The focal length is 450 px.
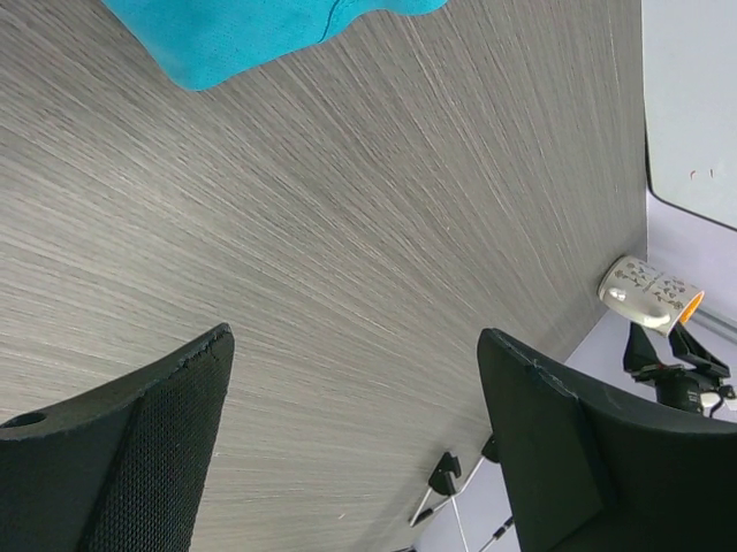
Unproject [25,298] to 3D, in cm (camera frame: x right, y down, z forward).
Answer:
(-16.2, 0.9, 21.1)

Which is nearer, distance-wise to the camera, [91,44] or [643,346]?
[91,44]

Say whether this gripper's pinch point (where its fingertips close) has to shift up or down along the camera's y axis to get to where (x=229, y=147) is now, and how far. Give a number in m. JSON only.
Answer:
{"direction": "up", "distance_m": 0.086}

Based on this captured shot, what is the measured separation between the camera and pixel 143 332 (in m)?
0.259

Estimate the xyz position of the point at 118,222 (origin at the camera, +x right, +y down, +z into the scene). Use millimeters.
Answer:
(-123, -27, 219)

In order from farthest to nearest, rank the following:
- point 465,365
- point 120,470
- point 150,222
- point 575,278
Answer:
point 575,278, point 465,365, point 150,222, point 120,470

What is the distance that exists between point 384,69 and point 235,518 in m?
0.404

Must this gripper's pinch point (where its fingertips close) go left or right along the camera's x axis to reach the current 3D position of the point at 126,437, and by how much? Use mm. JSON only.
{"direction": "left", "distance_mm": 41}

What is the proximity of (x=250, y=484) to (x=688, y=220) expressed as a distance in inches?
26.05

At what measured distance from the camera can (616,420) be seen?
0.073 m

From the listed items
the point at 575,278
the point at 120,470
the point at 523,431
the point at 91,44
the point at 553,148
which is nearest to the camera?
the point at 120,470

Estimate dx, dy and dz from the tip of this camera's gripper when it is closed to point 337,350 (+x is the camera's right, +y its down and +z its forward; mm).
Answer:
(-24, 42, 234)

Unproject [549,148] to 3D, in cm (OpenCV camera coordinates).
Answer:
(17.1, -12.3, 42.6)

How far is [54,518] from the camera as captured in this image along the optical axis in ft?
0.206

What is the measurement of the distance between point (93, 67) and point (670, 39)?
467 millimetres

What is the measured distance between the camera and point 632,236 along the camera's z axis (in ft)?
2.321

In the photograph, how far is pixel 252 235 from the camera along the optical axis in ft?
0.889

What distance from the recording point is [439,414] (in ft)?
1.950

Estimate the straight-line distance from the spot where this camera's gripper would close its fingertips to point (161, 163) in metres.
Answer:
0.140

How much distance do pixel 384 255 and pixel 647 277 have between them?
52.1 centimetres

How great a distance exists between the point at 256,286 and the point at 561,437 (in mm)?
232

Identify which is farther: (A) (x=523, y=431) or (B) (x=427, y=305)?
(B) (x=427, y=305)

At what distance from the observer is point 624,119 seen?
0.489 metres

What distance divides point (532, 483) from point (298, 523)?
47.8 cm

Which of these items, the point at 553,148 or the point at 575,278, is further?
the point at 575,278

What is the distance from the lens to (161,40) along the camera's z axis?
0.175m

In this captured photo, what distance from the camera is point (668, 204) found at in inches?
24.92
